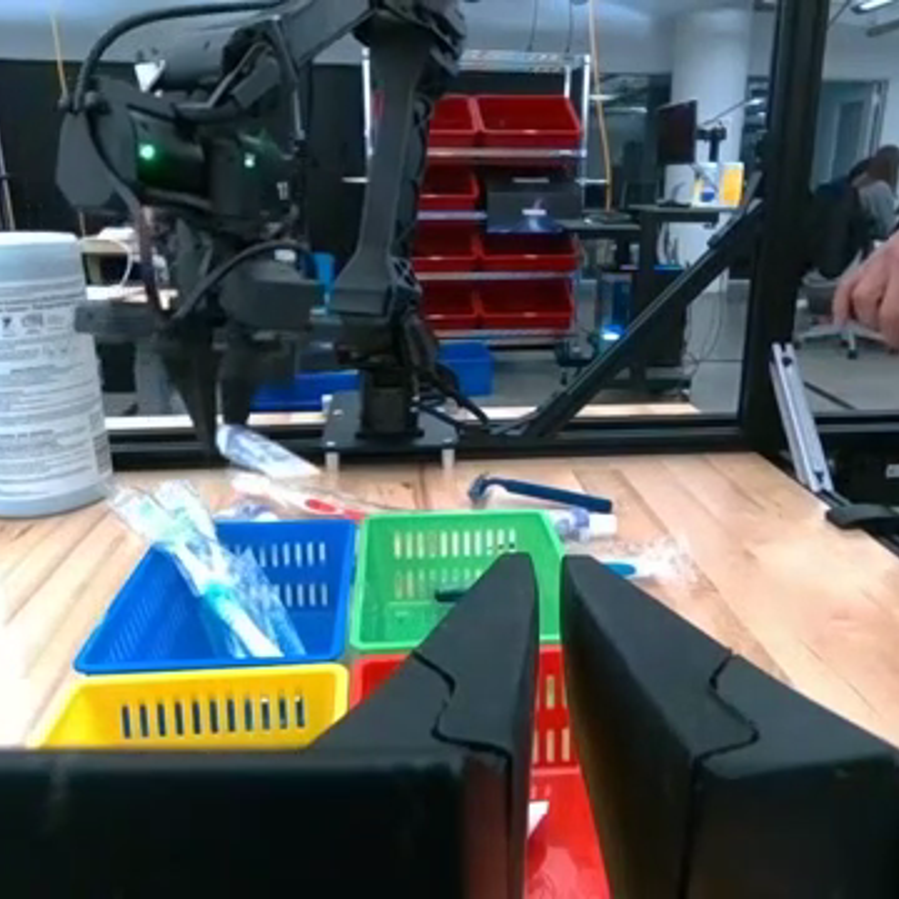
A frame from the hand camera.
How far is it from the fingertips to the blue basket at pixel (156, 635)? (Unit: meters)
0.343 m in a straight line.
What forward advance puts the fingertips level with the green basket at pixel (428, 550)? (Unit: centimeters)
Approximately 35.0 cm.
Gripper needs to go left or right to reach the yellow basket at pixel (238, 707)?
Easy: left.
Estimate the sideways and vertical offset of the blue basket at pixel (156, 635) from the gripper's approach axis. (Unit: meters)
The gripper should go 0.170 m to the left and 0.163 m down.
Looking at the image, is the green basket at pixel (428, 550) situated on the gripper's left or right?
Left!
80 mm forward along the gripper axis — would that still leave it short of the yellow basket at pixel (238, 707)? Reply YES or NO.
YES.
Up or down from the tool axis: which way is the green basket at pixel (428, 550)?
The gripper should go down.
